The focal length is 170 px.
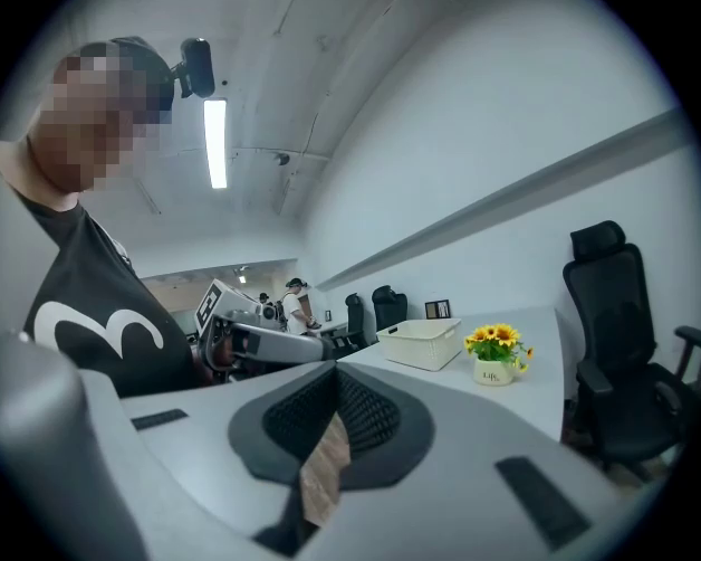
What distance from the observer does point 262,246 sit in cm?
279.6

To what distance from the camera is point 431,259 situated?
1.323 m

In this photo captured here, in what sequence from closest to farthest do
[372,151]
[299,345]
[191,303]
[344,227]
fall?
[299,345] → [372,151] → [344,227] → [191,303]

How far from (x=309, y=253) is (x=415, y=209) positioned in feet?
7.496

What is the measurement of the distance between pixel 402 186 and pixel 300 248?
2424mm

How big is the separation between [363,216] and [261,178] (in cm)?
177.1

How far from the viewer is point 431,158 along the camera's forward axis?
1006 mm

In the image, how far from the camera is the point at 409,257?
1509 mm

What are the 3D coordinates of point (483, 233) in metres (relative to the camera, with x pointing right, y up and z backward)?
(0.888, 0.314, -0.943)

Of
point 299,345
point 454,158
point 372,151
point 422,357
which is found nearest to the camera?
point 299,345

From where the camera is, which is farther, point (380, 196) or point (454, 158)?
point (380, 196)

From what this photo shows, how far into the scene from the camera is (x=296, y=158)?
6.223 feet

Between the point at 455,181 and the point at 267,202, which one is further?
the point at 267,202

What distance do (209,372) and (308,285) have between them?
10.303ft

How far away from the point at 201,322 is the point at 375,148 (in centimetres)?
189.1

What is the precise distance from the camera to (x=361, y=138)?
60.06 inches

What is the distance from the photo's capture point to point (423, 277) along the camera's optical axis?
1415 millimetres

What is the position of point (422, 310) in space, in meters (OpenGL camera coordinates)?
(0.657, -0.268, -1.464)

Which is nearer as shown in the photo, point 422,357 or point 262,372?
point 262,372

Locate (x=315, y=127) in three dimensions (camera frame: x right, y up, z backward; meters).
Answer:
(-0.385, 1.777, -1.535)

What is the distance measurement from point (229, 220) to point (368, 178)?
8.273 ft

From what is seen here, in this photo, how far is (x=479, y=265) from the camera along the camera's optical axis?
100.7 centimetres

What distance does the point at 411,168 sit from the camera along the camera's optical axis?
1.160 meters
